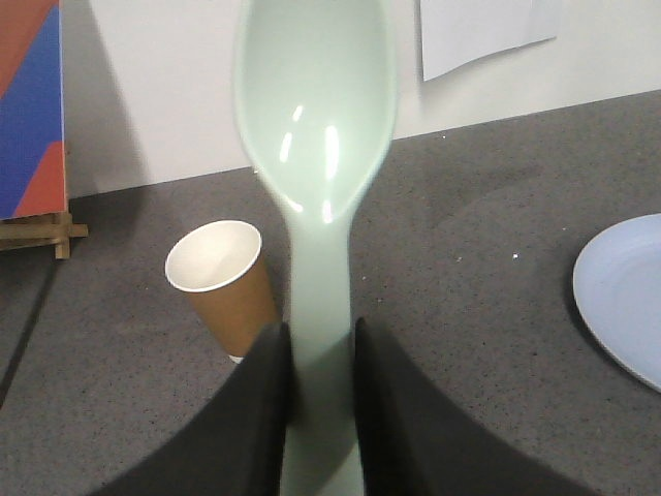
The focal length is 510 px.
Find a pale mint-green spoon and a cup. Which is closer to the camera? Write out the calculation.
Pale mint-green spoon: at (315, 92), depth ≈ 13.1 cm
Cup: at (214, 264), depth ≈ 50.6 cm
Compare the depths: 13.1 < 50.6
Answer: pale mint-green spoon
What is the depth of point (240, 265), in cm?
50.4
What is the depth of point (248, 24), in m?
0.128
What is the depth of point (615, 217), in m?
0.578
